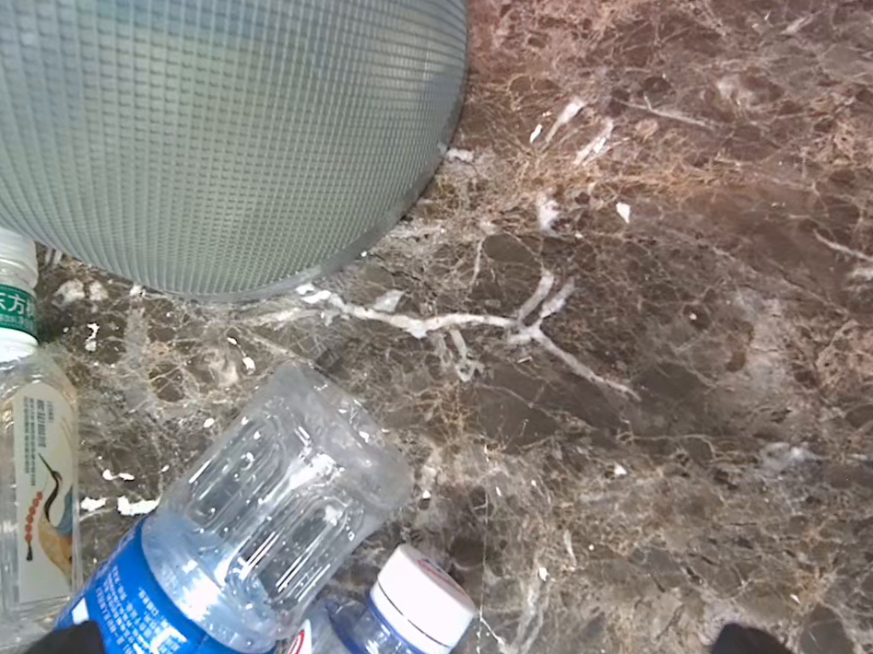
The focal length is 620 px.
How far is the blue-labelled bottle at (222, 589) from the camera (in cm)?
19.3
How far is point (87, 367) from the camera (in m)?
0.29
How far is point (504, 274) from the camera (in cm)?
25.8
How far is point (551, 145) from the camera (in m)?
0.27
